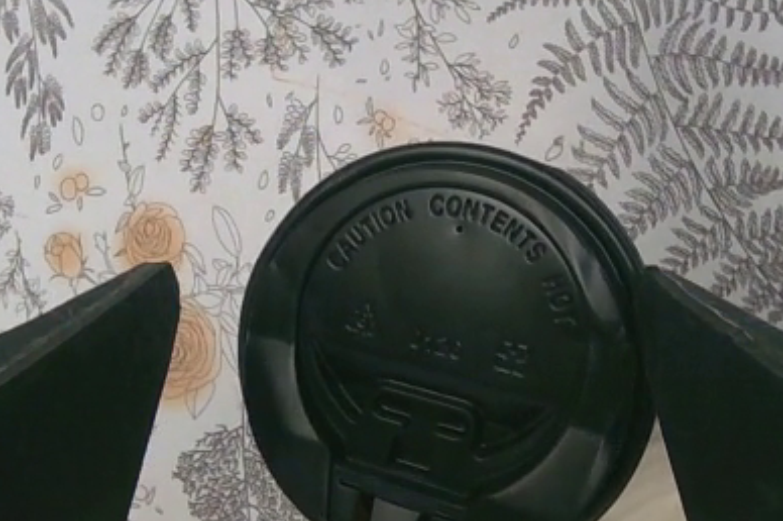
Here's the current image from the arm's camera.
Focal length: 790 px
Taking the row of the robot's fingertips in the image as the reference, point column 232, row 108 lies above it.
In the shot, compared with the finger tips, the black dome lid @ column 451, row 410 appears lower.
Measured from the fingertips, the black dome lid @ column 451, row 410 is 25 mm away.
